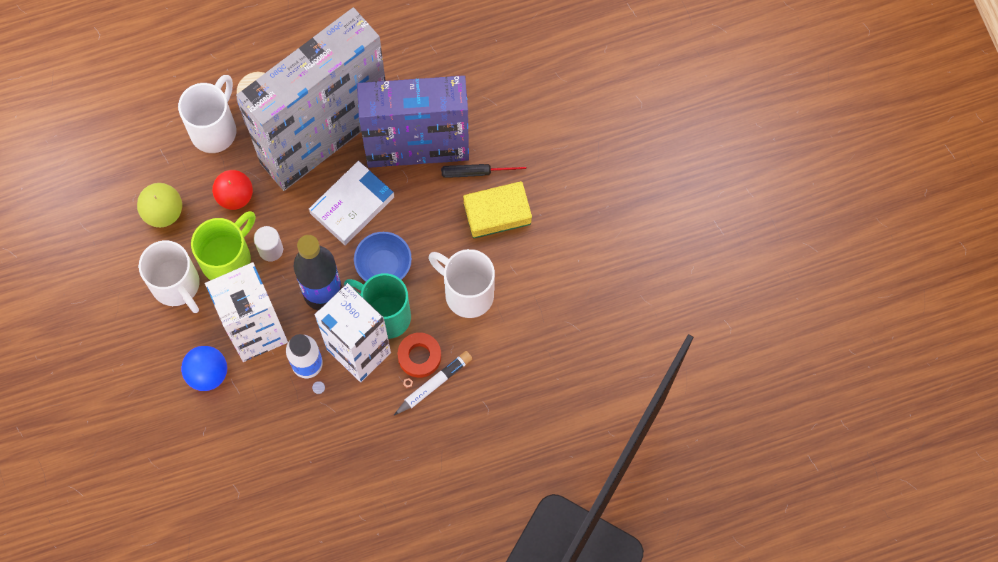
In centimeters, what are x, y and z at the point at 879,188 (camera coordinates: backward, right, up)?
(-268.4, 58.8, 14.3)

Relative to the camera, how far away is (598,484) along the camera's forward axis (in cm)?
254.7

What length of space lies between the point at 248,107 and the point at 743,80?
80.3 cm

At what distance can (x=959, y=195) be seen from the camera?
105.59 inches

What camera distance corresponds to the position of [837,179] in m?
2.688

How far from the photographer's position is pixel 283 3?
276.5 centimetres

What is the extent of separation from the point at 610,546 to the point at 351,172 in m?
0.690

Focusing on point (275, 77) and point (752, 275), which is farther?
point (752, 275)

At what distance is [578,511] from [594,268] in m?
0.375

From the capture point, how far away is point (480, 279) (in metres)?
2.632

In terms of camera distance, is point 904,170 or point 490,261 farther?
point 904,170

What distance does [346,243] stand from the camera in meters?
2.644

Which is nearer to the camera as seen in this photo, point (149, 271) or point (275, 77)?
point (275, 77)

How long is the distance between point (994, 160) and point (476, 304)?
846mm

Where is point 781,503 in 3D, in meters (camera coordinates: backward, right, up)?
(-2.542, 0.414, -0.326)

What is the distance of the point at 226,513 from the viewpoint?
2.530 meters

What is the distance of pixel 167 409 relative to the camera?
101.33 inches
